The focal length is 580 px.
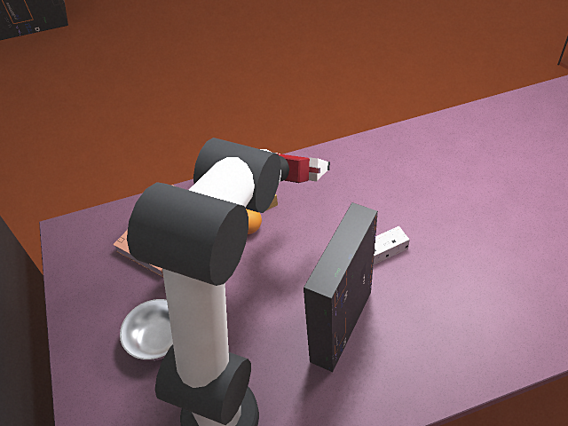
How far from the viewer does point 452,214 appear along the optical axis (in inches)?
52.97

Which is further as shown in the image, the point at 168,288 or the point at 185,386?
the point at 185,386

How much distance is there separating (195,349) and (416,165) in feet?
2.727

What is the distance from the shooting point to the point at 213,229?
2.271 ft

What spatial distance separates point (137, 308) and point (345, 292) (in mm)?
459

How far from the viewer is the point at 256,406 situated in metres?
1.059

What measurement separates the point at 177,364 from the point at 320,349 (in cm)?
29.2

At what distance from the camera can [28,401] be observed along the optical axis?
1.212m

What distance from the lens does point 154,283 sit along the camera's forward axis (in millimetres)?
1284

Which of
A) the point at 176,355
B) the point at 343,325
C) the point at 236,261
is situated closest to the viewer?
the point at 236,261

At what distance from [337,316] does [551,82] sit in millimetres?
1069

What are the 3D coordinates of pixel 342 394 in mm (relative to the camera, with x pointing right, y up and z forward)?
(110, -343, 1093)

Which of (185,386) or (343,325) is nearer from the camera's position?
(185,386)

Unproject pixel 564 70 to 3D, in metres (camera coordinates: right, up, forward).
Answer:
(1.282, 0.652, 2.602)

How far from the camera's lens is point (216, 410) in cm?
88.4

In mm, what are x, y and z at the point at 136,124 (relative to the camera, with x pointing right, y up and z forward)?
(-641, 384, 2559)

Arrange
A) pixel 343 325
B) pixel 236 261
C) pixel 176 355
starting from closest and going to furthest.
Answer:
pixel 236 261 → pixel 176 355 → pixel 343 325

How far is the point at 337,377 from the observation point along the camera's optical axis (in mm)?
1115

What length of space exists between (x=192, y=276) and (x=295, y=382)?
0.476 meters

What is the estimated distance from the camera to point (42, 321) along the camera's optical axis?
1.455 m

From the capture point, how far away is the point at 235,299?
1.243 m

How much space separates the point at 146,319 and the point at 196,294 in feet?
1.614
